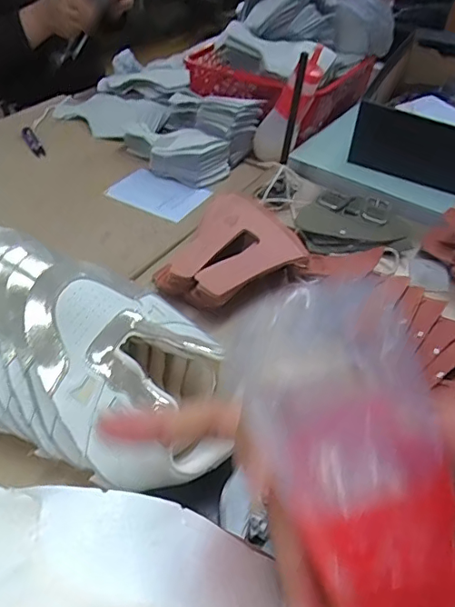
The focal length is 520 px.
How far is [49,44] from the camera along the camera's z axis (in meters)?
1.033

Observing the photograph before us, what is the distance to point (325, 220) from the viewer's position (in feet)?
2.536

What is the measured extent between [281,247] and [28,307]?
347 mm

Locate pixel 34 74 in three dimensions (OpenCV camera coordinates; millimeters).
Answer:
(-407, -485, 1090)

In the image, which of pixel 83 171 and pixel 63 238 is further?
pixel 83 171

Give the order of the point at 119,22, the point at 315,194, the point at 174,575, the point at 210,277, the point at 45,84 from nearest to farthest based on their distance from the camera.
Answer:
the point at 174,575, the point at 210,277, the point at 315,194, the point at 45,84, the point at 119,22

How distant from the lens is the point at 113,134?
3.057 feet

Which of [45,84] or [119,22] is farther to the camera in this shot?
[119,22]

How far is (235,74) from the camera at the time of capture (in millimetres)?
970

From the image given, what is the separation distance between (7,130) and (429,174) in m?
0.757

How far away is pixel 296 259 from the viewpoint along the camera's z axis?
66.2 cm

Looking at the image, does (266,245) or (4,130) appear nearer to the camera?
(266,245)

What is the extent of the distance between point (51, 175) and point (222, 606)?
806mm

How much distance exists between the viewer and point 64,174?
871 millimetres

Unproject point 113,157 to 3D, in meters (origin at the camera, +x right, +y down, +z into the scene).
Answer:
(-0.199, -0.255, 0.903)

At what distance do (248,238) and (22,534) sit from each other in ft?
1.767

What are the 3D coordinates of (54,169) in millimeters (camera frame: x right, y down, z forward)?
(-294, -228, 875)

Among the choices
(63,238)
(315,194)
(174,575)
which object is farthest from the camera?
(315,194)

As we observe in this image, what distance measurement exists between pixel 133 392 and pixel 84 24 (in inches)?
33.96

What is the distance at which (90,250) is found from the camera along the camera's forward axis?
0.736m

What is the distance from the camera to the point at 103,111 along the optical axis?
1.026m

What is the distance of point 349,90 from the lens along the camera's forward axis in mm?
1063

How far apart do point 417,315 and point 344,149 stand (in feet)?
1.199
